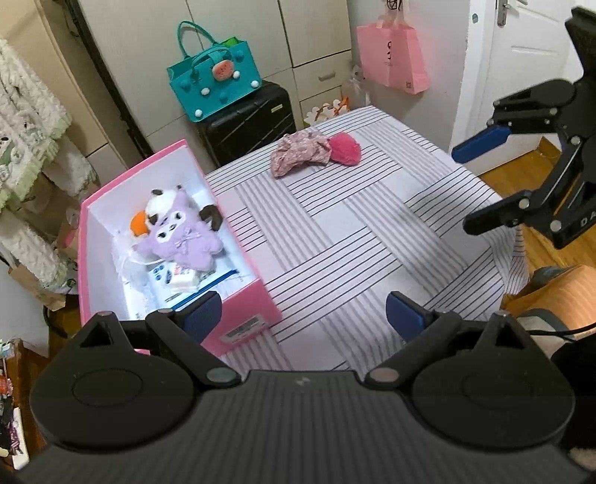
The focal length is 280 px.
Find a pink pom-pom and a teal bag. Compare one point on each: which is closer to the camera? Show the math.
Pink pom-pom: pixel (345, 149), depth: about 42.3 cm
Teal bag: pixel (212, 86), depth: about 80.0 cm
Comparison: 42.3 < 80.0
Answer: pink pom-pom
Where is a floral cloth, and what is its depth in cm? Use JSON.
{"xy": [298, 151], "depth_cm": 41.0}
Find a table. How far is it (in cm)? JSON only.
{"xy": [335, 223], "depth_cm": 37.9}
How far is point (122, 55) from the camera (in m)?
0.664
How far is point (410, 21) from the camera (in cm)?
73.4
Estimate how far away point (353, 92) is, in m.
1.229
